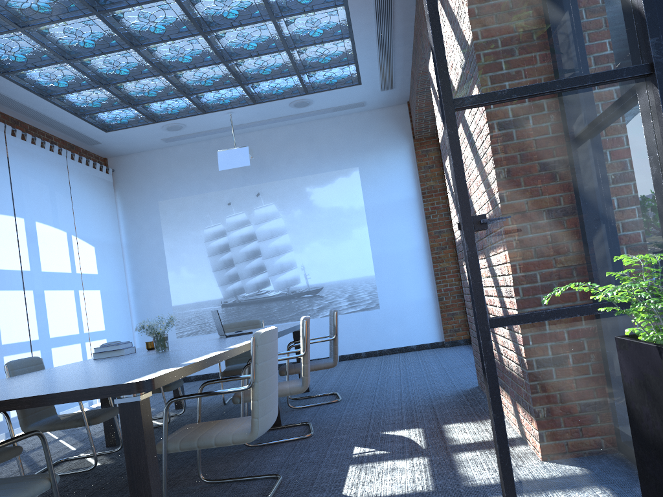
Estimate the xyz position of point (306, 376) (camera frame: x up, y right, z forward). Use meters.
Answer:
(-0.81, -0.19, 4.43)

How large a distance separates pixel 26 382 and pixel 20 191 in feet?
15.4

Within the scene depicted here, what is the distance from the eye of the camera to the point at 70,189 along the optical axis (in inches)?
333

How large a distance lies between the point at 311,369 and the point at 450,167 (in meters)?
3.85

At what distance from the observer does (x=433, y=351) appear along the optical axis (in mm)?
8879

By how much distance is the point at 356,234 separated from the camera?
9394 millimetres

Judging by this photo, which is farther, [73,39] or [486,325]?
[73,39]

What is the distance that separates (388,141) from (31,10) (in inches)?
219

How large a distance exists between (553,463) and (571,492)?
0.39 ft

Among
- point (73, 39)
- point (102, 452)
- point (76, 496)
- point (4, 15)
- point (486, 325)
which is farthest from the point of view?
point (73, 39)

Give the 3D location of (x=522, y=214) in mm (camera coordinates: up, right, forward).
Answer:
(212, 710, 2135)

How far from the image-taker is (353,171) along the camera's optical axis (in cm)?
943

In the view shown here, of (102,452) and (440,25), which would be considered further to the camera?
(102,452)

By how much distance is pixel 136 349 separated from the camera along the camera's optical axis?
19.3 feet

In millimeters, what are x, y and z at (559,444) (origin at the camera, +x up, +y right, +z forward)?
(-631, 831, 2094)

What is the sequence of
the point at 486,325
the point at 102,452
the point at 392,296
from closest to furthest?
the point at 486,325 → the point at 102,452 → the point at 392,296

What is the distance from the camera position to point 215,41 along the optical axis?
6.29 meters

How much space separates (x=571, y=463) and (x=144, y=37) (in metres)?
5.75

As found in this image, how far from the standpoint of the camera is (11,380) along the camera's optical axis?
3838mm

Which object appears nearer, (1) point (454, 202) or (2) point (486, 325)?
(2) point (486, 325)

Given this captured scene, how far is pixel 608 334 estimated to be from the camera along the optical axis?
2.09 meters

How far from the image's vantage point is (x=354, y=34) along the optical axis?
660 centimetres

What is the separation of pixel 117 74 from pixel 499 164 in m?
5.89
